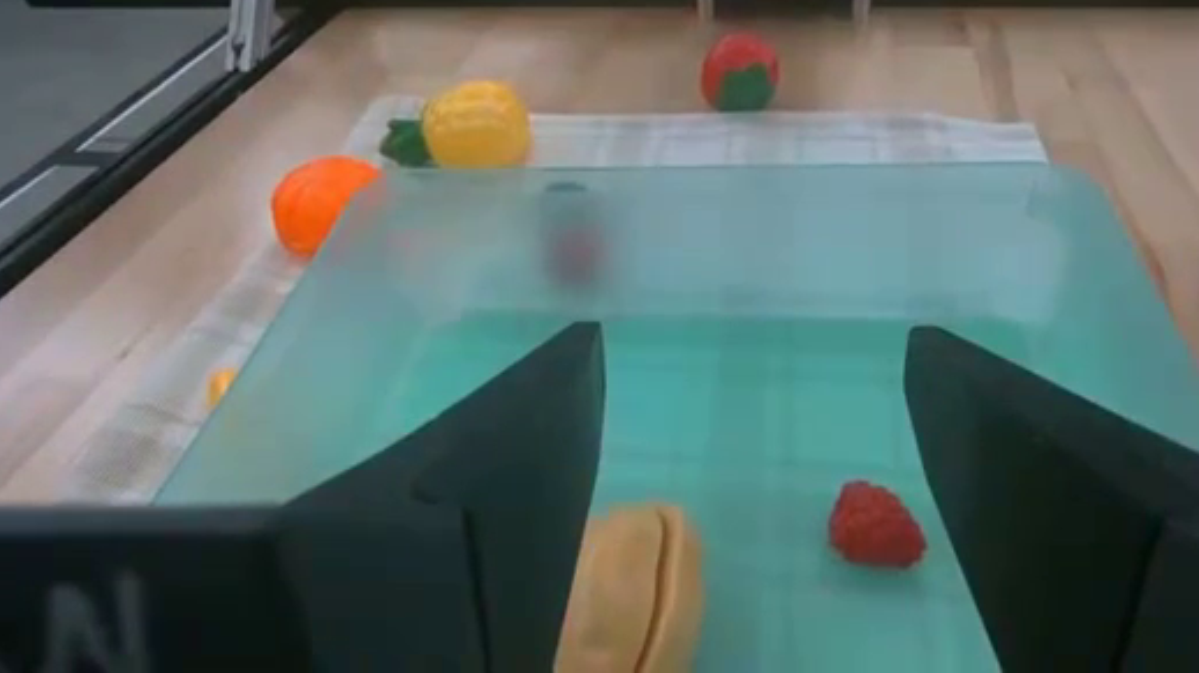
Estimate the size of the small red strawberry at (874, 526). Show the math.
Physical size ≈ 2.7 cm
Endpoints: (831, 512), (924, 543)
Size in the image = √((924 - 831)² + (543 - 512)²) = 98 px
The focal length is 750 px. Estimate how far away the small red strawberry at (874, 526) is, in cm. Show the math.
Depth = focal length · physical size / size in the image = 750 · 2.7 / 98 = 20.7 cm
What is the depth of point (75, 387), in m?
0.30
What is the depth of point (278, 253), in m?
0.34
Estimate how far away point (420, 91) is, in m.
0.48
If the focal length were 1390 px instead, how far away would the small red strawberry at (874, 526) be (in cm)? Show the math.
Depth = focal length · physical size / size in the image = 1390 · 2.7 / 98 = 38.3 cm
